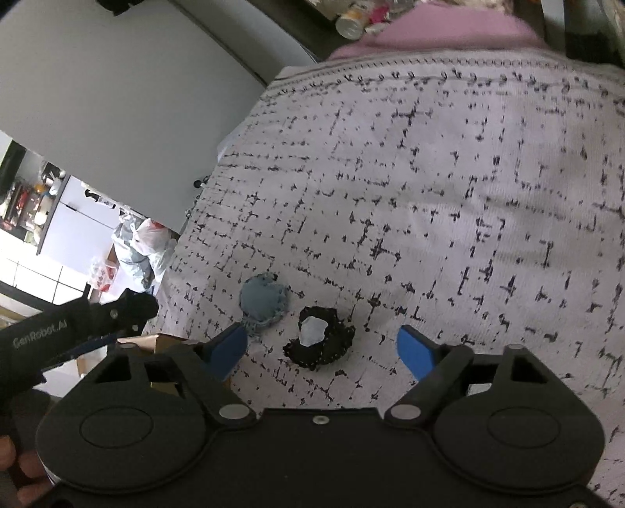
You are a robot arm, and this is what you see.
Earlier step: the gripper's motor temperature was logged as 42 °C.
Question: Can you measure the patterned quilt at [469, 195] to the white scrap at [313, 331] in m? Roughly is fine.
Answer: 0.17

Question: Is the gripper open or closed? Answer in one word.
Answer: Open

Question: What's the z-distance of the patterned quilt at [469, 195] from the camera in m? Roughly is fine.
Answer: 0.21

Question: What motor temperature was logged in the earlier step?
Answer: The logged motor temperature was 42 °C.

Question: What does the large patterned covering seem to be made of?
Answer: It seems to be made of fabric.

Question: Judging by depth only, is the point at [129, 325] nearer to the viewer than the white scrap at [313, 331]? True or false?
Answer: true

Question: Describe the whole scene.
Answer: A dark gripper with blue pads reaches over a pale cloth covered in small dark marks. Two small ring-shaped items, one blue-grey and one black, lie on the cloth, and a white piece sits in the middle of the black one. A plain grey surface, plastic bags and assorted household items are visible in the background.

